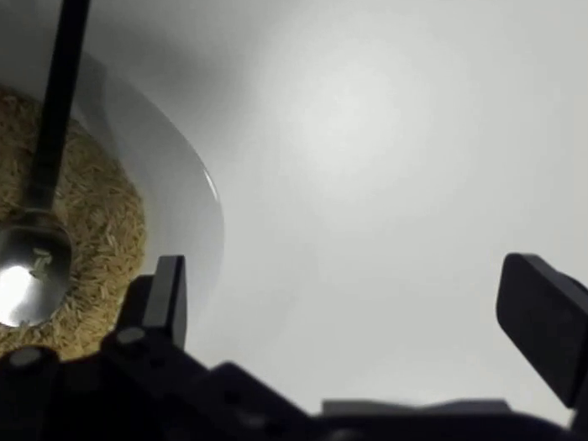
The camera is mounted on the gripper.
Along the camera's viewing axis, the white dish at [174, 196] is 0.289 meters out.
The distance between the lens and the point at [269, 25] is 0.285 meters.
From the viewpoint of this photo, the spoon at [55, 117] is 0.239 meters away.
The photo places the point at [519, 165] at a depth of 0.347 meters.
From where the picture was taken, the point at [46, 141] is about 0.244 meters away.
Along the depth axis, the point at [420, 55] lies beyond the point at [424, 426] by 0.209 meters.
